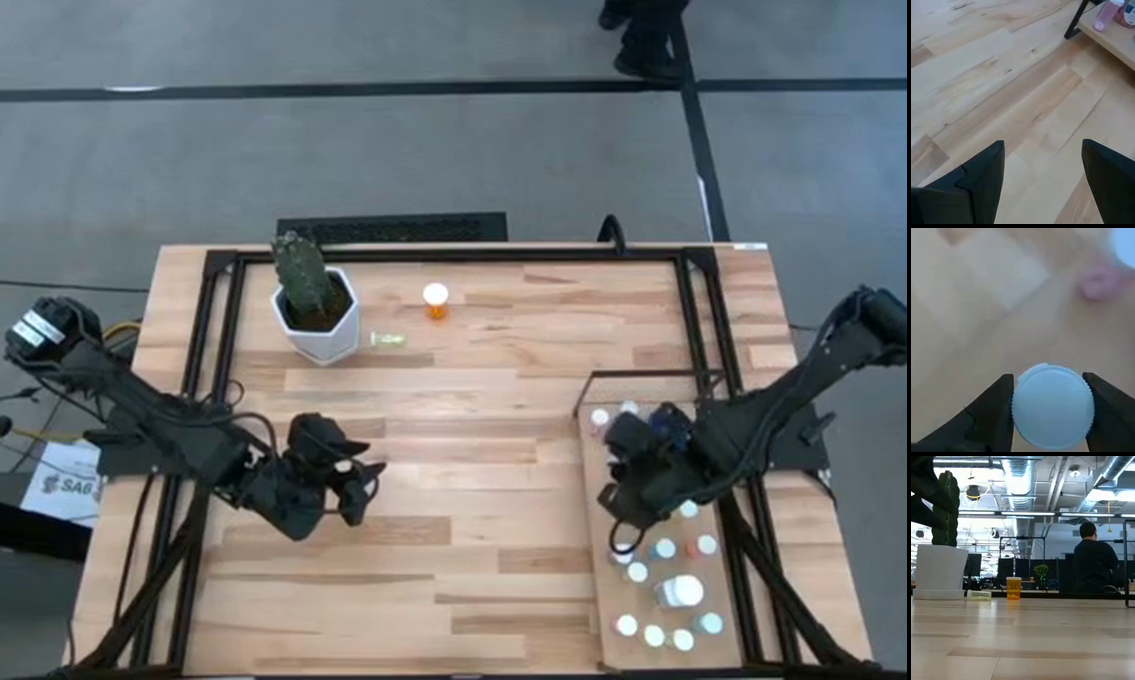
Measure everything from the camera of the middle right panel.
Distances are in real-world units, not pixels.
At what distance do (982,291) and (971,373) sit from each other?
61 millimetres

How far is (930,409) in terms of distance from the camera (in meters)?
0.203

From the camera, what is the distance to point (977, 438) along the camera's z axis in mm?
62

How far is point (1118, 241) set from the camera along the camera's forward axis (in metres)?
0.108

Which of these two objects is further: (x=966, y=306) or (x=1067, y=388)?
(x=966, y=306)

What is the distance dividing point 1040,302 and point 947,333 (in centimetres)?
7.3

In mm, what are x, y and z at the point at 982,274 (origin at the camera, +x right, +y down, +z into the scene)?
(-31, -49, 213)

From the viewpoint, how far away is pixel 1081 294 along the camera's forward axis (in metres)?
0.215

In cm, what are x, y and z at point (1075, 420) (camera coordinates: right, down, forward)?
(1.6, 2.5, 8.8)

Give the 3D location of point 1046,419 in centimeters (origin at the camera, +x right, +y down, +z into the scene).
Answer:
(0.7, 2.4, 8.8)

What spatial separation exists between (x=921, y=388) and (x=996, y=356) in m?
0.059

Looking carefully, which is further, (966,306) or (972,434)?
(966,306)

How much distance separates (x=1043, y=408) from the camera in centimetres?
8.8

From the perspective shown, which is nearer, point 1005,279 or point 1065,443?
point 1065,443

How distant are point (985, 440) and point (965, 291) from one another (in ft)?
0.534

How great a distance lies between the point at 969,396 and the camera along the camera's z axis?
205 mm

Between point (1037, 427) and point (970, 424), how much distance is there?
2.7 cm

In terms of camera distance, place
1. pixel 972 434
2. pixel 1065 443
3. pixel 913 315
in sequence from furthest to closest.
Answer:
pixel 913 315 → pixel 1065 443 → pixel 972 434

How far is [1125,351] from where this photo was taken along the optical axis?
21.3 cm

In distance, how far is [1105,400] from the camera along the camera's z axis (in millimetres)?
82

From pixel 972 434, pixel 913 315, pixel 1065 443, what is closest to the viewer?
pixel 972 434

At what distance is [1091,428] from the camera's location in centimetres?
9.0

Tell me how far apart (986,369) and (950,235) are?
105 mm
